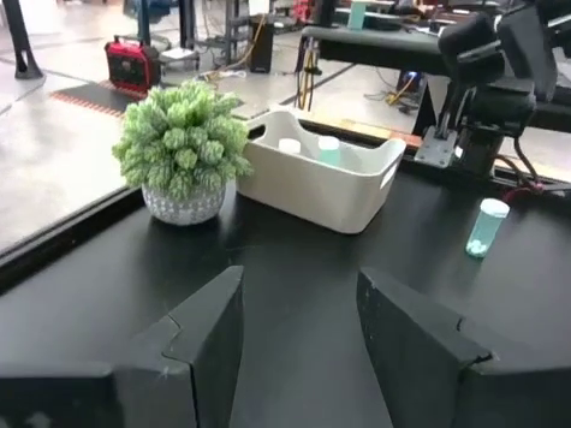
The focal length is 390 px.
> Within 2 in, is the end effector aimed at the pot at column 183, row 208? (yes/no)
No
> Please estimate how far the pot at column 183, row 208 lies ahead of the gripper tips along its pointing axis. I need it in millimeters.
About 290 mm, forward only.
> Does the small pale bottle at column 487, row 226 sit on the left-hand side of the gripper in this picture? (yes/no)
No
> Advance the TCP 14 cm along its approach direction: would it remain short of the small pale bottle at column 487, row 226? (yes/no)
Yes
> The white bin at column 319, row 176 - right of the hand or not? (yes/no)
Yes
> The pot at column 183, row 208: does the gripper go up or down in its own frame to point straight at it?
In the gripper's frame, the vertical direction toward the pot at column 183, row 208 is down.
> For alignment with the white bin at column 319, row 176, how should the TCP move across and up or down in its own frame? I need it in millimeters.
Aligning the claw with the white bin at column 319, row 176 in the gripper frame takes 44 mm to the right and 49 mm down.
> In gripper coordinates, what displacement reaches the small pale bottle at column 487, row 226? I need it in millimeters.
Go 222 mm to the right, 96 mm down and 287 mm forward.
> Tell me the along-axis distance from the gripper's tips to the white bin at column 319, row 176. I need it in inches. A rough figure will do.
Roughly 12 in.
